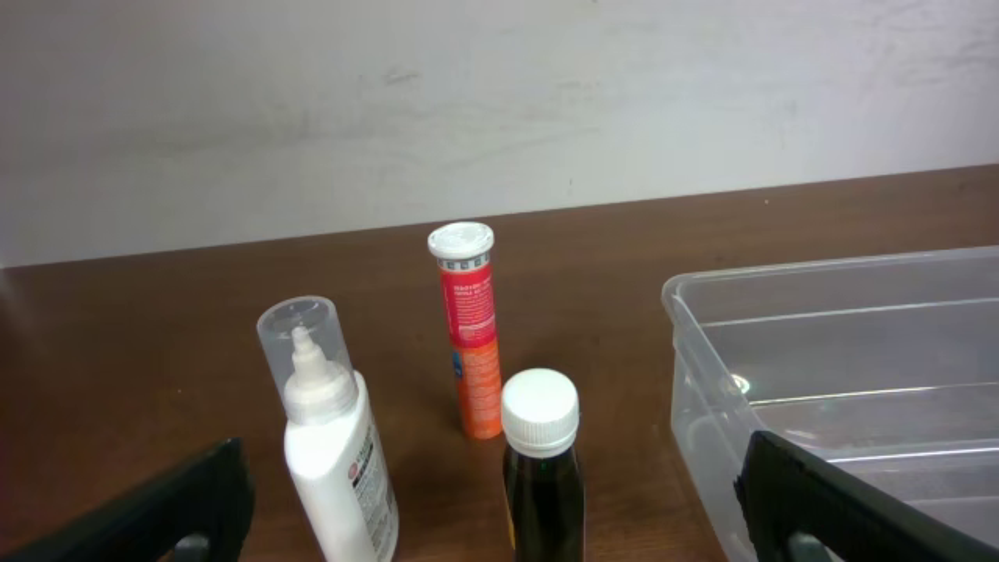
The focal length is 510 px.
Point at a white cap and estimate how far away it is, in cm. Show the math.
Location: (539, 391)
Edges: (540, 369), (540, 458)
Span in pixels = 458 - 369 = 89 px
Physical span ≈ 3.4 cm
Depth = focal length * physical span / span in pixels = 510 * 3.4 / 89 = 19.5 cm
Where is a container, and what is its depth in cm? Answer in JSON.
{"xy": [459, 242], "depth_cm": 26.0}
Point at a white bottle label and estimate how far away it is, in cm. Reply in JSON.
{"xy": [366, 473], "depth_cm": 21.6}
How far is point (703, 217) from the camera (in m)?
0.58
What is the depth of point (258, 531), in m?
0.27
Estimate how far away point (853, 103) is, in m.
0.61
